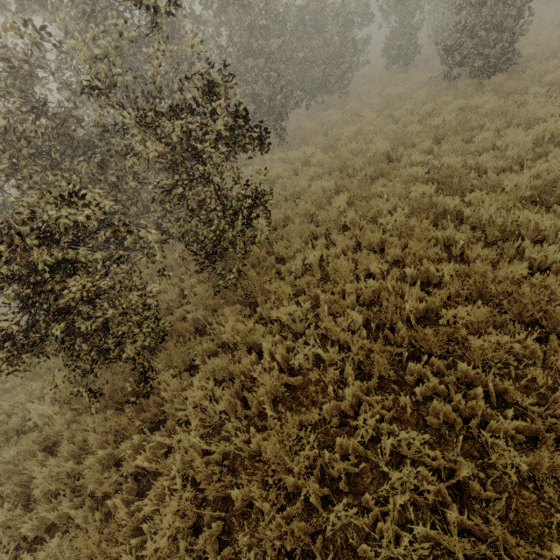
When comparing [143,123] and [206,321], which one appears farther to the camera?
[206,321]

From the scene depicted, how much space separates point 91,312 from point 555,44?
17723 millimetres

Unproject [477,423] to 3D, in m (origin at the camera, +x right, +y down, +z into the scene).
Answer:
(2.04, 1.48, 2.89)

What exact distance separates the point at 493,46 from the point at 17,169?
1414 cm

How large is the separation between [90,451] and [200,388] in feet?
6.01

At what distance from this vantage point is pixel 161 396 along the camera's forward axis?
4289 millimetres

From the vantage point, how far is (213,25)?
9.45m

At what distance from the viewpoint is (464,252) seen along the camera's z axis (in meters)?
5.04

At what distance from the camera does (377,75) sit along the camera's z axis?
18500 mm

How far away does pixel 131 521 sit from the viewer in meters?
3.21

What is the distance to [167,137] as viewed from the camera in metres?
3.98

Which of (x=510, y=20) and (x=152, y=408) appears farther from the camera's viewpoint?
(x=510, y=20)

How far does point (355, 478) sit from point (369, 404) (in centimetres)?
82

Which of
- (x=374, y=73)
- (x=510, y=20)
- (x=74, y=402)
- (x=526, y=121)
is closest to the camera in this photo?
(x=74, y=402)

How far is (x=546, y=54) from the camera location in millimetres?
10398

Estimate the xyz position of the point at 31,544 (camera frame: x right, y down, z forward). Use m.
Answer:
(-3.19, 3.39, 3.59)

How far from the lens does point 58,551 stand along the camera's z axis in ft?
11.1

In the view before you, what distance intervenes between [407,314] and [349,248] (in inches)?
78.4

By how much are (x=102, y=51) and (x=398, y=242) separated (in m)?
5.13

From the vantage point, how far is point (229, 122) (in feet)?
12.3

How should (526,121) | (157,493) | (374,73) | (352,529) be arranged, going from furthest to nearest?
(374,73), (526,121), (157,493), (352,529)

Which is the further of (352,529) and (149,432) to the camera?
(149,432)

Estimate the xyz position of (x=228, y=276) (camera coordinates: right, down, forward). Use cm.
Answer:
(-100, -8, 545)
